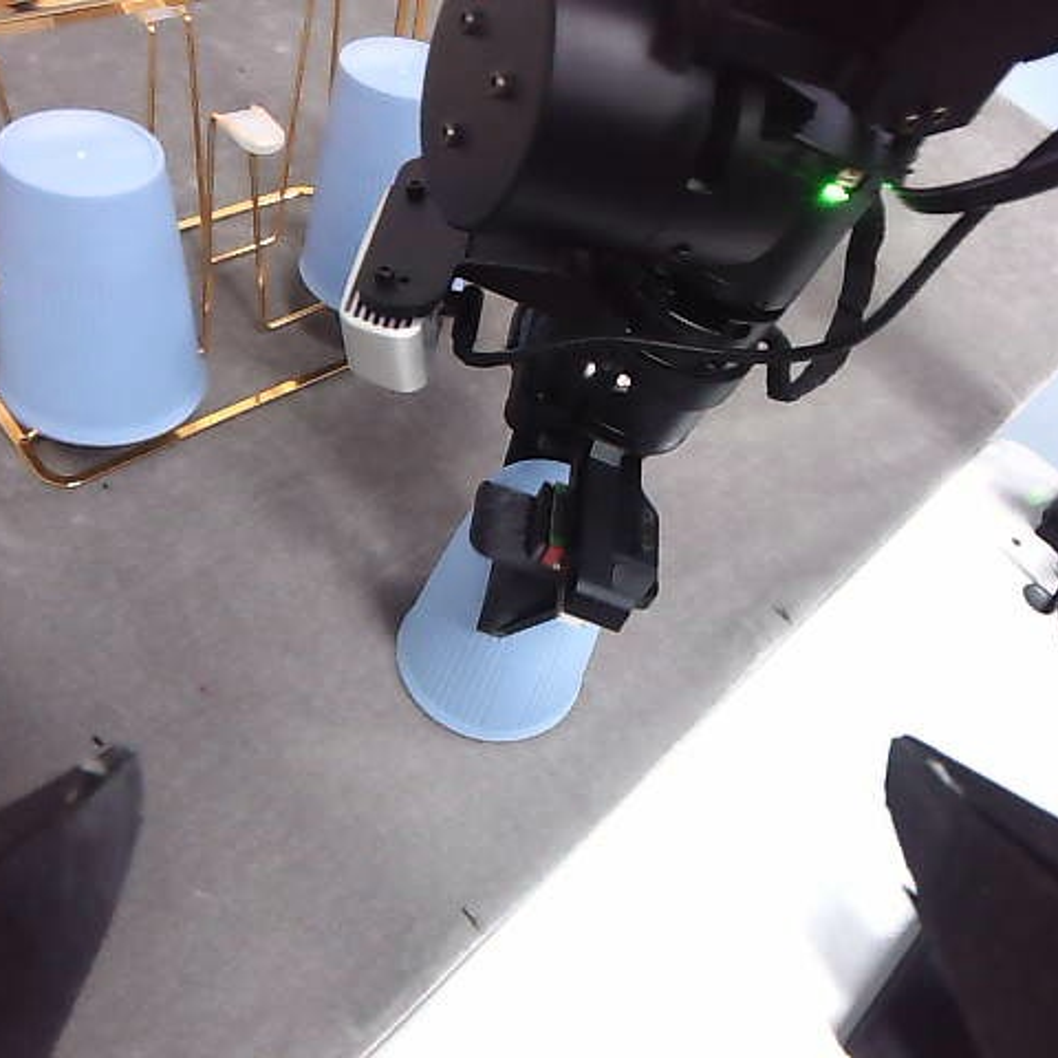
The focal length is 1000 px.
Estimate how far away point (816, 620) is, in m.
0.510
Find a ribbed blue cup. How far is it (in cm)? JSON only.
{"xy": [95, 362], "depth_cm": 38.4}
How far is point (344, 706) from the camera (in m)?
0.424
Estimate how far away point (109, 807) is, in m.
0.113
